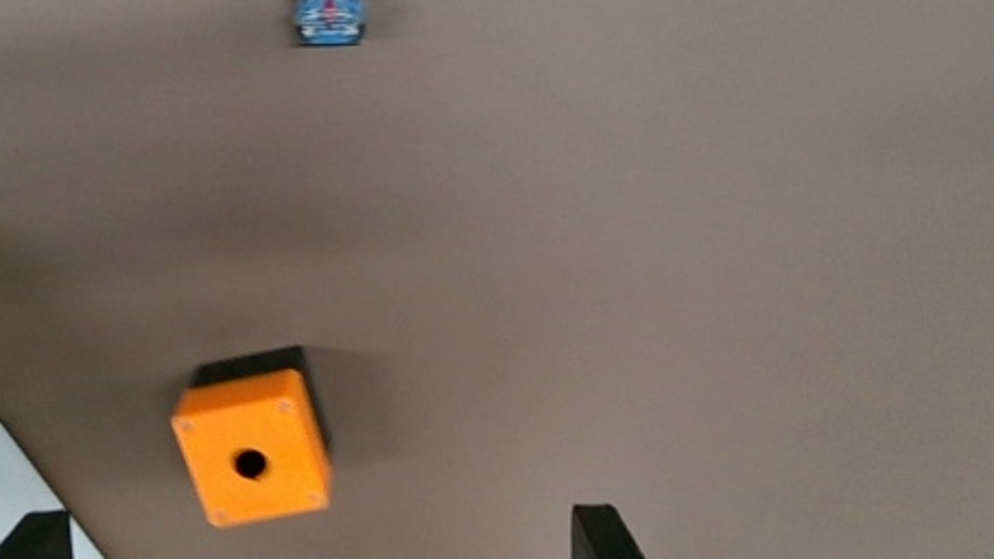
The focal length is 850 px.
Q: Along the line the hand is pointing, how far ahead of the fingertips does the orange box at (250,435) lie? Use a full sentence.
A: The along-axis distance from the fingertips to the orange box works out to 0.314 m.
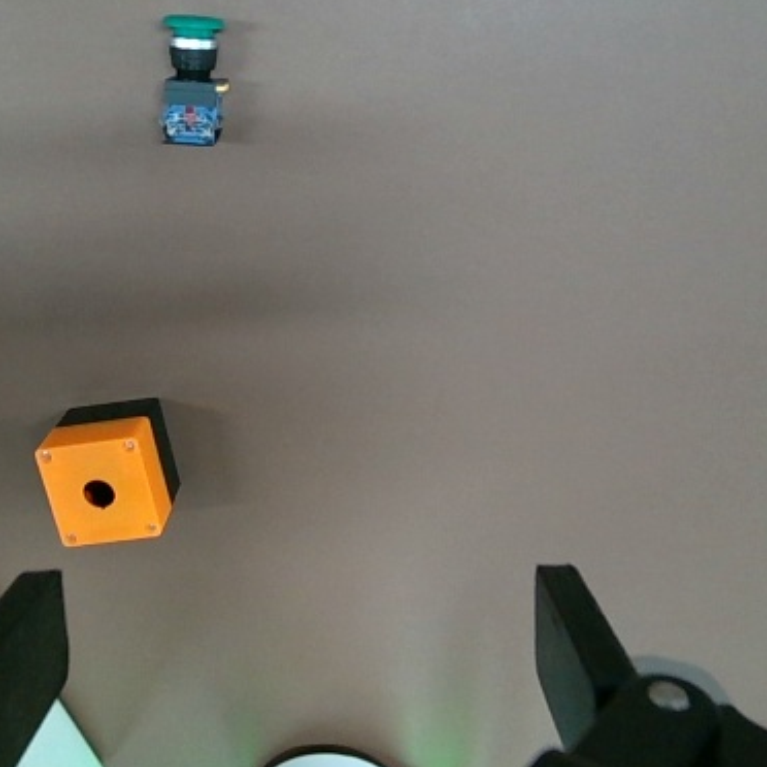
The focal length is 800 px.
Q: Along the line the hand is pointing, how far ahead of the fingertips does the orange box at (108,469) lie? Use a full sentence.
A: The along-axis distance from the fingertips to the orange box works out to 0.368 m.
